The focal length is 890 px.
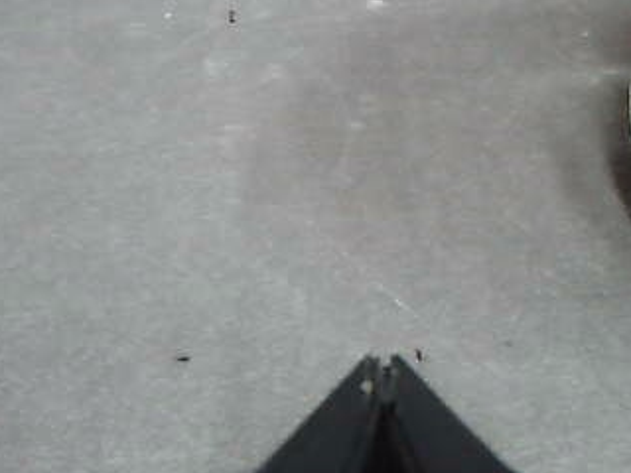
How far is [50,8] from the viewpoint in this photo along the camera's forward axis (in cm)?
48.3

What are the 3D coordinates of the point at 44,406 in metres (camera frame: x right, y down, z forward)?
(-0.077, 0.049, 0.265)

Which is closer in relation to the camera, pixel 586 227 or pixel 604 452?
pixel 604 452

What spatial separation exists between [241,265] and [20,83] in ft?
0.568

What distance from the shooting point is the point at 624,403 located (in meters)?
0.254

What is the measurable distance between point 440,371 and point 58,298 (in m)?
0.127

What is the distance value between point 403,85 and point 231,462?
0.214 metres

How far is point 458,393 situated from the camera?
0.854 ft

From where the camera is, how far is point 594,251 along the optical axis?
0.307 metres

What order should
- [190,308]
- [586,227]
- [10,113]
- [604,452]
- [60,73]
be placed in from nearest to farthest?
[604,452], [190,308], [586,227], [10,113], [60,73]

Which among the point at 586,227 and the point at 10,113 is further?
the point at 10,113

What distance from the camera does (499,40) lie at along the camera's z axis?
17.19 inches

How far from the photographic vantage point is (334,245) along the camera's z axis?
1.036 ft

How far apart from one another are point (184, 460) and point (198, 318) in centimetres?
5.5

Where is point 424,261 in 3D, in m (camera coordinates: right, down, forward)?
(0.038, 0.009, 0.307)

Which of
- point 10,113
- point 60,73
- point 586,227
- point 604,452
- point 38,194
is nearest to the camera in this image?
point 604,452

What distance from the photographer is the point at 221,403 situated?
26.3 centimetres

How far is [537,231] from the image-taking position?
1.038 feet

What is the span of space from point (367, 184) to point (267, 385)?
106 mm

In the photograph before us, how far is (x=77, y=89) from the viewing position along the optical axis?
1.351 feet

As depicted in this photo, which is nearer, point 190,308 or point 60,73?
point 190,308

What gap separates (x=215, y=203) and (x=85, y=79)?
123mm

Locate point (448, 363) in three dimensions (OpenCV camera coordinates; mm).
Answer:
(40, 39, 270)
